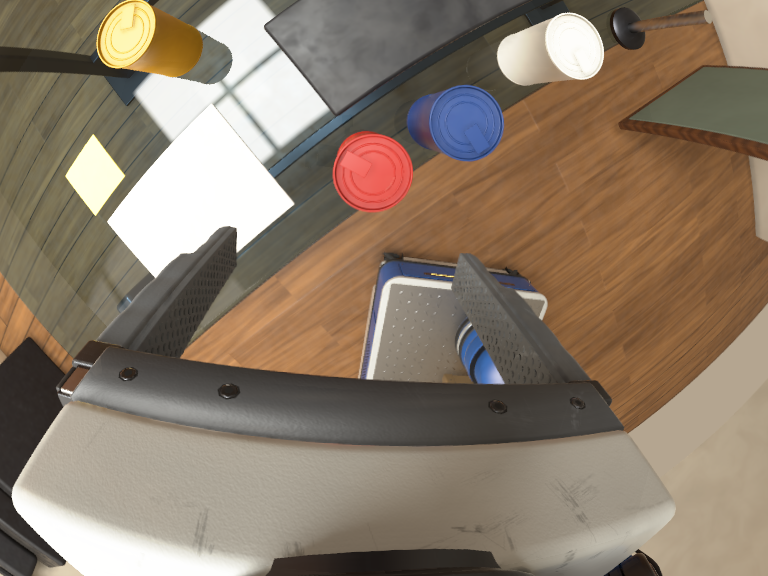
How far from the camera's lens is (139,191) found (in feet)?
1.248

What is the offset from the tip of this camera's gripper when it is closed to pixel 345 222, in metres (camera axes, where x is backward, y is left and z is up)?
(-0.978, 0.106, 0.199)

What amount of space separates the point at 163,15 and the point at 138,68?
0.056m

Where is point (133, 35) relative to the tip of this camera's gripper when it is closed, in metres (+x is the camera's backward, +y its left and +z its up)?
(-0.008, 0.202, 0.207)

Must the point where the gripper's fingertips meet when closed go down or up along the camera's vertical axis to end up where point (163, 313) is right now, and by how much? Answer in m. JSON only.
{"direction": "down", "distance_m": 0.025}

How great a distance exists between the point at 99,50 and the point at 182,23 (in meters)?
0.096

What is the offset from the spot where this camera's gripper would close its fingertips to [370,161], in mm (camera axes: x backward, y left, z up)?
(-88, -9, 89)

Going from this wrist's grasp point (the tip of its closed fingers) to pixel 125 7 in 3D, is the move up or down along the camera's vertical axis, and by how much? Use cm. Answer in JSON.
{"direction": "up", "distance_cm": 23.4}

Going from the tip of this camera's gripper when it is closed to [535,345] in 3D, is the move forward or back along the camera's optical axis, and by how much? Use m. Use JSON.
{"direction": "back", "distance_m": 0.080}

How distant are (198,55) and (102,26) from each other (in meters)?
0.130

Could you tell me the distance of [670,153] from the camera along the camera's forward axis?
1155 mm

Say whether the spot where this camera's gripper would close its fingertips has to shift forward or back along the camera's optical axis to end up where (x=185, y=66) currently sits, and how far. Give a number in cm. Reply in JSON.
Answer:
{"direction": "forward", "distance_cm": 10.5}

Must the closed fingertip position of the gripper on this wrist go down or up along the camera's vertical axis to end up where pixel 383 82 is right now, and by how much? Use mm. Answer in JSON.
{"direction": "up", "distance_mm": 206}

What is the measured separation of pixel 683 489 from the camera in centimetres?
222.4

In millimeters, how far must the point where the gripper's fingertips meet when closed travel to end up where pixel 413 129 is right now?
223

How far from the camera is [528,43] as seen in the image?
0.931 feet

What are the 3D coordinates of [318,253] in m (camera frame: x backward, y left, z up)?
(-1.222, 0.223, 0.117)

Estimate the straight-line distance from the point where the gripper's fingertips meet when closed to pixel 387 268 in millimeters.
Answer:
876

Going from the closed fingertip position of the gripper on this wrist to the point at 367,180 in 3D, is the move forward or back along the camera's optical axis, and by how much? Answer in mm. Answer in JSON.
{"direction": "forward", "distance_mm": 95}

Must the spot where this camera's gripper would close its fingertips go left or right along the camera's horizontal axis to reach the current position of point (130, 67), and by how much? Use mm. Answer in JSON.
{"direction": "left", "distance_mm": 212}
